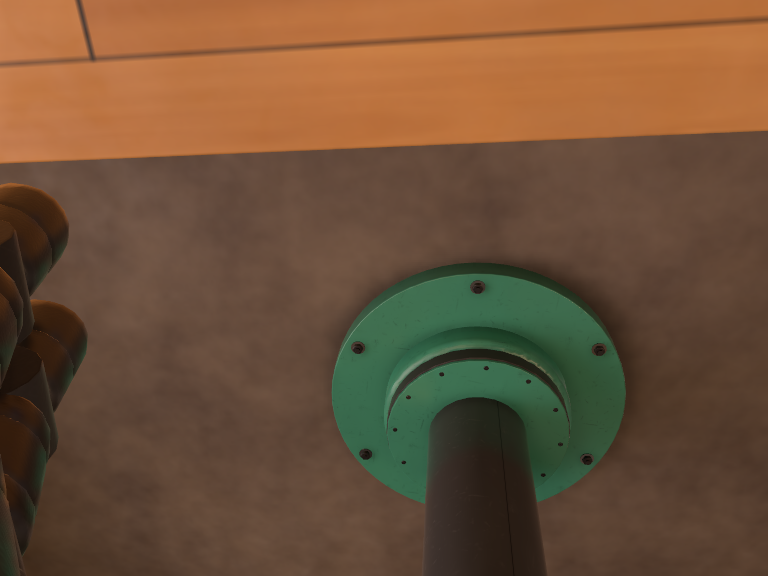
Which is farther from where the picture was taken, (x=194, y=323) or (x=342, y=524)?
(x=342, y=524)

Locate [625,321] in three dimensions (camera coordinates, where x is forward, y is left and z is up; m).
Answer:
(1.260, -0.430, -0.060)

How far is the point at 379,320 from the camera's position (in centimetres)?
124.9

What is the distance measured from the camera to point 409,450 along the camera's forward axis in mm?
1257

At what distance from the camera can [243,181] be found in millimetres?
1200

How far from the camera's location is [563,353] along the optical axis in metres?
1.248

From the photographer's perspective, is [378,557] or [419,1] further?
[378,557]

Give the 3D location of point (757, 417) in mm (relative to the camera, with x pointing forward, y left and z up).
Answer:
(1329, -701, -243)

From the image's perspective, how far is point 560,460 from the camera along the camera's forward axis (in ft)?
4.063

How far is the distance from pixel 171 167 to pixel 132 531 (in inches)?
34.99

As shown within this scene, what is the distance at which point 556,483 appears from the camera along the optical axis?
138.3cm

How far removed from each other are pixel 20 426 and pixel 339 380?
4.008 ft

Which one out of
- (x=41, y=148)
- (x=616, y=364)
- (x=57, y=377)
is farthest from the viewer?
(x=616, y=364)

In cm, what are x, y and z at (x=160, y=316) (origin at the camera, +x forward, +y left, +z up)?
(133.9, 42.3, -5.4)

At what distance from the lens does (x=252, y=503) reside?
5.052 feet

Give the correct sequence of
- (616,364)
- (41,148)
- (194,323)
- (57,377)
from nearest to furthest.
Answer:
(57,377) → (41,148) → (616,364) → (194,323)

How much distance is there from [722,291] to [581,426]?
0.345 meters

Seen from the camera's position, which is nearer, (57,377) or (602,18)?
(57,377)

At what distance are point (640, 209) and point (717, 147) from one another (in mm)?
146

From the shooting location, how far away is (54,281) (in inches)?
52.10

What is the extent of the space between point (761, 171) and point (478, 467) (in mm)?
645

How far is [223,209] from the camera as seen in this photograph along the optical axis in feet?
4.025

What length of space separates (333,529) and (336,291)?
23.28 inches
